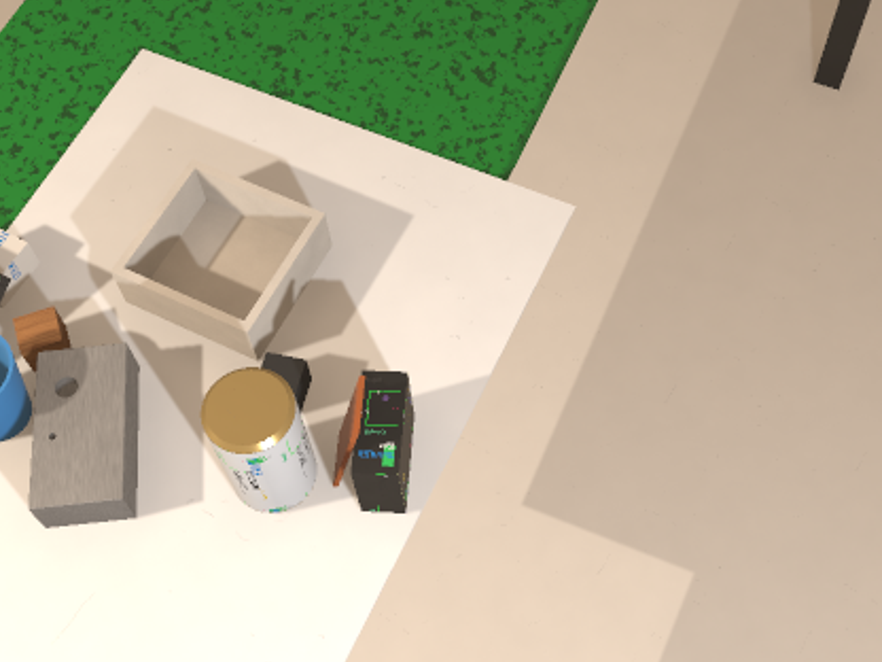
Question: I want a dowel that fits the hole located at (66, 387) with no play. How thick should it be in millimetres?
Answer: 18 millimeters

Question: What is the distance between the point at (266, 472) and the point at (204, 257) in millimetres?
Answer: 255 millimeters

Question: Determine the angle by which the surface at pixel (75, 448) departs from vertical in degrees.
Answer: 90 deg

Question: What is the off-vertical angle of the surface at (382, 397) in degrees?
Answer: 90 deg

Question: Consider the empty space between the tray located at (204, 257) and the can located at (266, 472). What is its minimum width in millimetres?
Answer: 68 millimeters

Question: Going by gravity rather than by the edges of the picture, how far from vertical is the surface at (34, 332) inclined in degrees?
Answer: 90 deg

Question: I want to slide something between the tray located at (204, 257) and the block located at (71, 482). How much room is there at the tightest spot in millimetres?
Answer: 46 millimeters

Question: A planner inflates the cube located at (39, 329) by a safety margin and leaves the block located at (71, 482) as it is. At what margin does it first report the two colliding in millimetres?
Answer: 8 millimeters

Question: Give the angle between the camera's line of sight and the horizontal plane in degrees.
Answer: 61 deg

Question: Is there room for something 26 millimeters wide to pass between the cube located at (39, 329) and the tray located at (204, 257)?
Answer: yes

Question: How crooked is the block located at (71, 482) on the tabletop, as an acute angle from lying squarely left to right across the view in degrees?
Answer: 85 deg

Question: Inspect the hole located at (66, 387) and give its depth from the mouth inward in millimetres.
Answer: 11 millimeters

